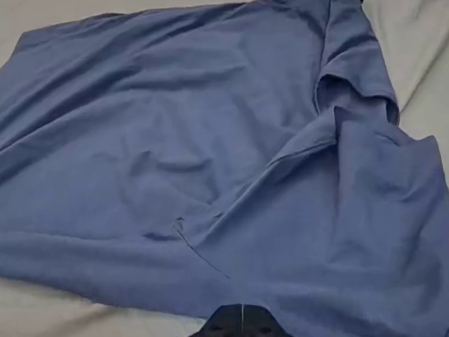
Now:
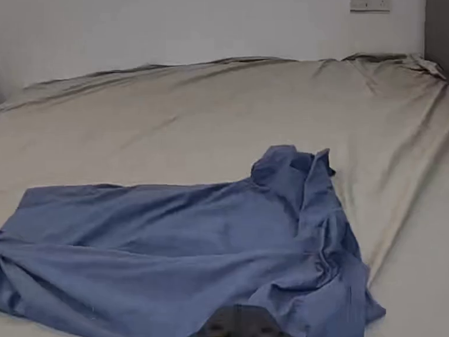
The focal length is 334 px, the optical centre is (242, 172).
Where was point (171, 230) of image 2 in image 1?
[180, 46]
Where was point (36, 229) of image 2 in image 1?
[31, 68]
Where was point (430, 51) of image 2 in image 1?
out of view
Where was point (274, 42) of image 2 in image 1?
out of view
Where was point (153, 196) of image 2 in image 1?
[159, 17]
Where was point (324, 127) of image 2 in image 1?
out of view
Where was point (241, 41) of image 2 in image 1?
out of view
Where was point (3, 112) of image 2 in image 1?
out of view
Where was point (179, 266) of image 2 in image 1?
[188, 79]
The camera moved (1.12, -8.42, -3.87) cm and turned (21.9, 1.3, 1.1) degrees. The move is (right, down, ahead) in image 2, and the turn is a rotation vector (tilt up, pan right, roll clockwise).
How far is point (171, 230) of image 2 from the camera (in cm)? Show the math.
Match in image 1: (180, 46)
Lens distortion: too large to triangulate
Depth by eye ≈ 48.6 cm
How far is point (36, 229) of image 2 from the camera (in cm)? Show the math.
Match in image 1: (31, 68)
Lens distortion: too large to triangulate
Depth by eye ≈ 51.2 cm
